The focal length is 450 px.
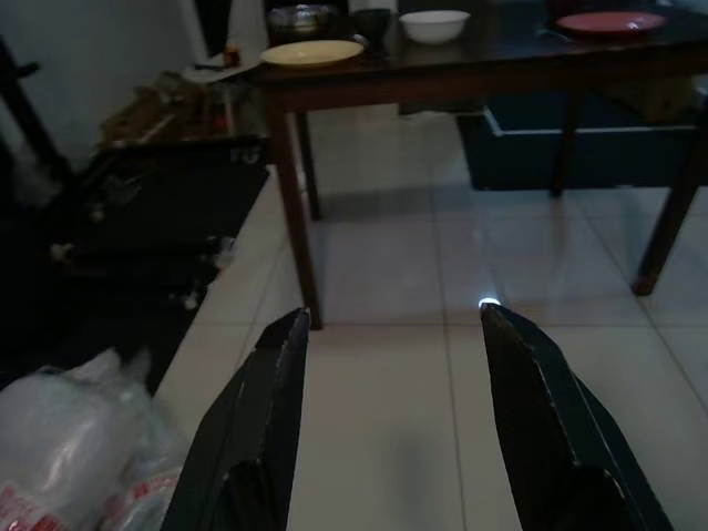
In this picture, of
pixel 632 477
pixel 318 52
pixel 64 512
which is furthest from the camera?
pixel 318 52

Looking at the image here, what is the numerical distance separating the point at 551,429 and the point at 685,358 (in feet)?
3.954

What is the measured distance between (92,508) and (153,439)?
21.2 centimetres

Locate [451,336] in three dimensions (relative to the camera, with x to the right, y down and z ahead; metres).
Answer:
(0.247, 0.179, 1.155)

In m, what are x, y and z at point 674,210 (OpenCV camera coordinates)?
(0.744, -0.129, 1.051)

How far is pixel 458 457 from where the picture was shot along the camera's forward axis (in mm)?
895

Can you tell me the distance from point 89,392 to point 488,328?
1033mm

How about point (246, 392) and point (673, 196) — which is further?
point (673, 196)

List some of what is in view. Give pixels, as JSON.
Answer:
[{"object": "dark blue rug", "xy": [533, 121]}]

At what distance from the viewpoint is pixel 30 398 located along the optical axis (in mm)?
906

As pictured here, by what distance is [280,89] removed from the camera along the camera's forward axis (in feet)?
2.837

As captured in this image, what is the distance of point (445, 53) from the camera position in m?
0.884

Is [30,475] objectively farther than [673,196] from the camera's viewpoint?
No

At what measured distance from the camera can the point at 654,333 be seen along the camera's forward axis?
1.093 m

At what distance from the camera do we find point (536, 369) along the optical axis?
81 millimetres

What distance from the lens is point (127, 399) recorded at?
40.99 inches

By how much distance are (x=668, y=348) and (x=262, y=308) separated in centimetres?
103.8

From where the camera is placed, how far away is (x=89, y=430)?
0.863 meters
